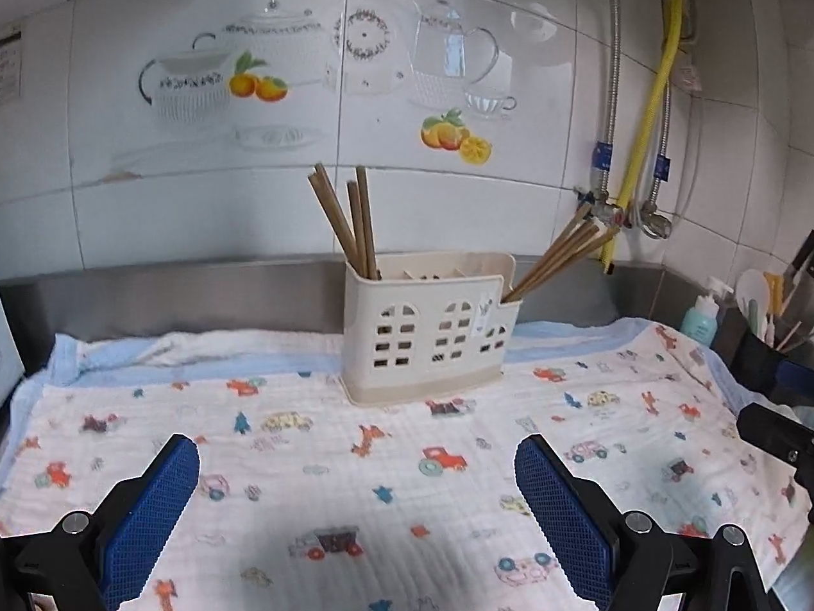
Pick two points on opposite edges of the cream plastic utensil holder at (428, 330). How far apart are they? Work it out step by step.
Physical size: about 15.5 cm
Edge pixels: (427, 253), (433, 397)
Size in the image = sqrt((433 - 427)^2 + (397 - 253)^2) = 144 px
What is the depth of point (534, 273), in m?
0.377
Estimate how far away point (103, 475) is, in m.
0.286
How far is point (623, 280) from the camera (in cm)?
58.0
